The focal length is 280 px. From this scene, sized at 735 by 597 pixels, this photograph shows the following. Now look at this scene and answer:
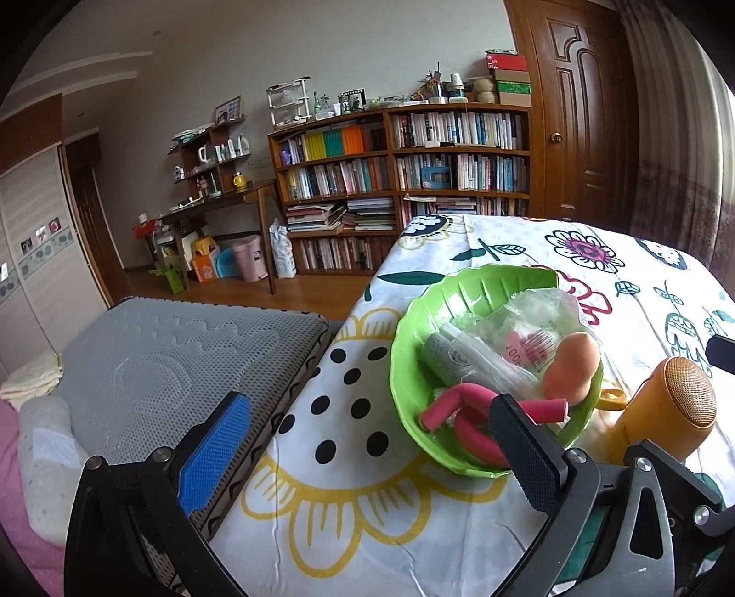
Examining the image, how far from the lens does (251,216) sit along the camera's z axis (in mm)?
2191

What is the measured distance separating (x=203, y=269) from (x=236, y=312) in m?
1.671

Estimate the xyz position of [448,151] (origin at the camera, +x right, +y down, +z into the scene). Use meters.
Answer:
(0.438, -0.877, 1.329)

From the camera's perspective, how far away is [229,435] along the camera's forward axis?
0.086 metres

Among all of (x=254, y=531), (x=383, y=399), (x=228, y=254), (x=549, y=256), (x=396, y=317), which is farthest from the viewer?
(x=228, y=254)

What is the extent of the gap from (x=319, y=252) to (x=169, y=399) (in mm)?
1536

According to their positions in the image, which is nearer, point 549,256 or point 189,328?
point 549,256

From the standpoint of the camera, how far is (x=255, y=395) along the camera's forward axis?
64.3 cm

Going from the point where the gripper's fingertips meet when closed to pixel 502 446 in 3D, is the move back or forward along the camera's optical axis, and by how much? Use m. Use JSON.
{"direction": "back", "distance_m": 0.040}

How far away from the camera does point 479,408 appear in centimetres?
15.4

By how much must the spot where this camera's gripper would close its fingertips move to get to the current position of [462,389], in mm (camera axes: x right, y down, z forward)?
(60, 14, 36)

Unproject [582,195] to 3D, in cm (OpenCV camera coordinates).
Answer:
(138.0, -74.6, 131.8)

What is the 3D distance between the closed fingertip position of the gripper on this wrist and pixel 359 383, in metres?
0.115

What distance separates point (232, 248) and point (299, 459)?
7.270 ft

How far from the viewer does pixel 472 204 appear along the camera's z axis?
4.870 feet

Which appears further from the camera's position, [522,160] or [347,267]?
[347,267]

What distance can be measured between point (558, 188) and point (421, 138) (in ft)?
3.038

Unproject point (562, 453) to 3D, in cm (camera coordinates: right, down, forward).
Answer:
(5.9, 4.3, 6.3)

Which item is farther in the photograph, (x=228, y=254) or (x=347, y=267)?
(x=228, y=254)

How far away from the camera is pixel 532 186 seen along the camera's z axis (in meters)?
1.275

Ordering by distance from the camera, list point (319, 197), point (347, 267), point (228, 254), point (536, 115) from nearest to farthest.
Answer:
point (536, 115) → point (319, 197) → point (347, 267) → point (228, 254)

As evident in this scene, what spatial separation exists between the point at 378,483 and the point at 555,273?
0.268m

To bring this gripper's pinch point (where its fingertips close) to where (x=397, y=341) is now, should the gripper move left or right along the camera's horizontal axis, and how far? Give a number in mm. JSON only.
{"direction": "right", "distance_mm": 23}

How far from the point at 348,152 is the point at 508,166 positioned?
0.964 metres

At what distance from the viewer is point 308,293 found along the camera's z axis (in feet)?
6.123

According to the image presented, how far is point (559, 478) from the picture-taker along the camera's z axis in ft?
0.178

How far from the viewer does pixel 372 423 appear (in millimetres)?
207
